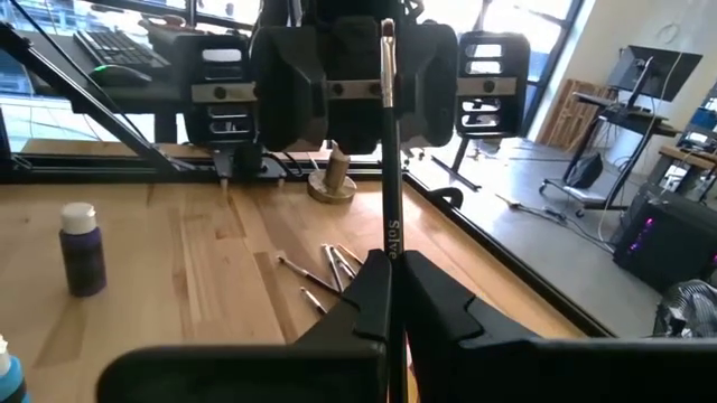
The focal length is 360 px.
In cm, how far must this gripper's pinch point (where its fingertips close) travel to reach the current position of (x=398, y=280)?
1.8

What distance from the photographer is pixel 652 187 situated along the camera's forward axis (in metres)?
2.662

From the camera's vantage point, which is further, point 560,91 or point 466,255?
point 560,91

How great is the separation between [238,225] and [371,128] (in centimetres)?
42.2

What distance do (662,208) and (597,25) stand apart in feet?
11.030

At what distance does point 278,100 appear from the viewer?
17.1 cm

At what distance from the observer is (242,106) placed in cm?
19.0

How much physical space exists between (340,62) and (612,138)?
4399 millimetres

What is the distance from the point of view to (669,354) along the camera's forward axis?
3.5cm

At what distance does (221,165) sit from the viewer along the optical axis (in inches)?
26.84

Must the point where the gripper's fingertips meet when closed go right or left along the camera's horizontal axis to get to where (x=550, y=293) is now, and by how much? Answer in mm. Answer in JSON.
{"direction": "right", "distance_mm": 275}

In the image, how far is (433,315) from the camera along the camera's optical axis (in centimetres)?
7.0

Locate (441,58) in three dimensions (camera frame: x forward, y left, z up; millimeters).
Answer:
(175, -36, 69)

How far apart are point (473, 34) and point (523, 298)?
478 mm

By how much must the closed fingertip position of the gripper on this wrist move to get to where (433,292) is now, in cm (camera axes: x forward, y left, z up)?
(-3.3, -0.3, -0.1)

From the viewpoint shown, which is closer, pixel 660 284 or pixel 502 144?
pixel 660 284

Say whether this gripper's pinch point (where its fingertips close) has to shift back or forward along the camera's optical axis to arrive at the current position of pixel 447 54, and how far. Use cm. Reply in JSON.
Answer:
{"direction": "forward", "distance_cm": 6.6}

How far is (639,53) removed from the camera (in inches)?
117.45

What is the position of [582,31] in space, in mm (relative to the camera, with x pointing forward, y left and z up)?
(4759, -2847, 2245)

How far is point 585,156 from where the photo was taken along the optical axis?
3.607 m

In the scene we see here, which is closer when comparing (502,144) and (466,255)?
(466,255)

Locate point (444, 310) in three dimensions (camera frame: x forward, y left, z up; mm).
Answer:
(68, -15, -21)

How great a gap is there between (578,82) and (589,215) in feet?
8.253

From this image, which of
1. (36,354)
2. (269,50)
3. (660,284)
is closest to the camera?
(269,50)

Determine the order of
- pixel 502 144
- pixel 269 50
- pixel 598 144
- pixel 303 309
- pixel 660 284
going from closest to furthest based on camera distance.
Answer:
pixel 269 50 < pixel 303 309 < pixel 660 284 < pixel 598 144 < pixel 502 144

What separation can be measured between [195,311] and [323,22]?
1.130 ft

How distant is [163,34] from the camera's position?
112.1cm
